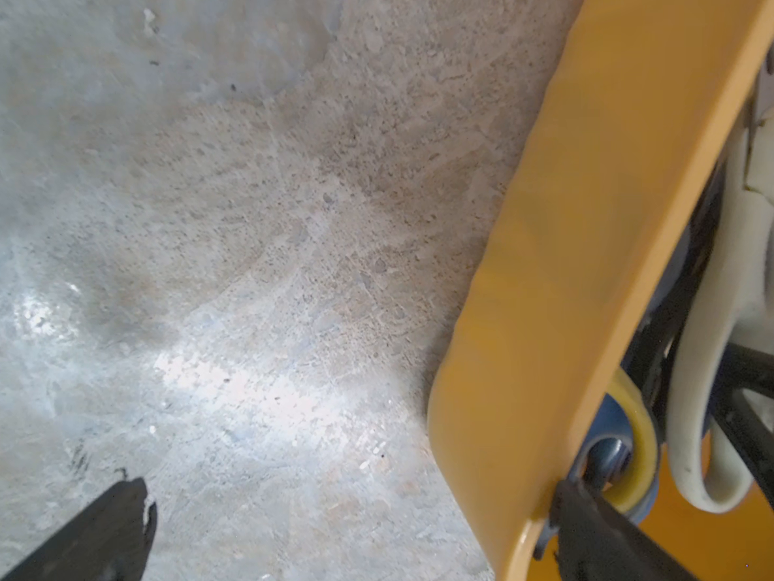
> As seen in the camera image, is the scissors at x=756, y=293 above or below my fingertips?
above
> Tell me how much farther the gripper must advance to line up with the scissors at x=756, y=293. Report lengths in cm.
5 centimetres
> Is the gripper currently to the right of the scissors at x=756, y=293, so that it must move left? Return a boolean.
false
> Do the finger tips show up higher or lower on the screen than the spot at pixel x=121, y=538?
higher
